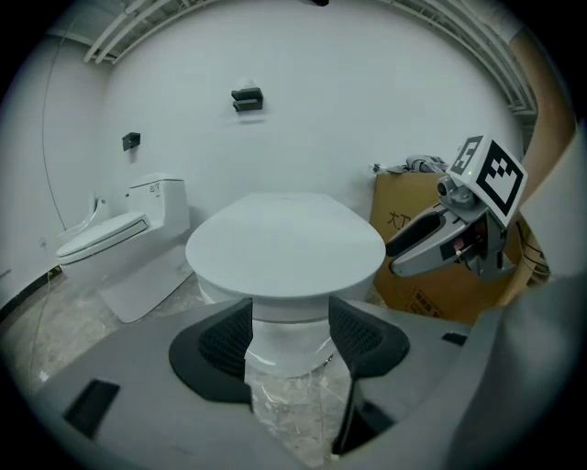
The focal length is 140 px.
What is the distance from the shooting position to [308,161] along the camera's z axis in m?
0.768

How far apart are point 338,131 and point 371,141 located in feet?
0.728

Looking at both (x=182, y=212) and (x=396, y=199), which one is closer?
(x=396, y=199)

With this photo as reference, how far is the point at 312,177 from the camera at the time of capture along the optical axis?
2.623ft

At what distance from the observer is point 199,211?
2.910ft

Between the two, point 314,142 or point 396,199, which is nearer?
point 396,199

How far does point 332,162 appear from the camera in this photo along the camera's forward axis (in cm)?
76.3

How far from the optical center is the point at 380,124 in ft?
2.158

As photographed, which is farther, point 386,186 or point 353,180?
point 353,180

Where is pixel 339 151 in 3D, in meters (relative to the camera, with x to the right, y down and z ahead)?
(0.286, -0.487, 0.740)

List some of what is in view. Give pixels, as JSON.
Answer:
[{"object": "lid", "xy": [285, 243]}]

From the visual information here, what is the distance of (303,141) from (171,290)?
3.827 feet

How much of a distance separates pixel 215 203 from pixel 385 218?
3.514 ft

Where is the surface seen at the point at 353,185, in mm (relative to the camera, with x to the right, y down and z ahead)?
(386, -296, 807)

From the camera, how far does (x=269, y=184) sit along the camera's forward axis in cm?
82.1

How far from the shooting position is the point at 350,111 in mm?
646

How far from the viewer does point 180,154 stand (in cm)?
74.7

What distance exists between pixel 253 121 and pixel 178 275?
105.4cm
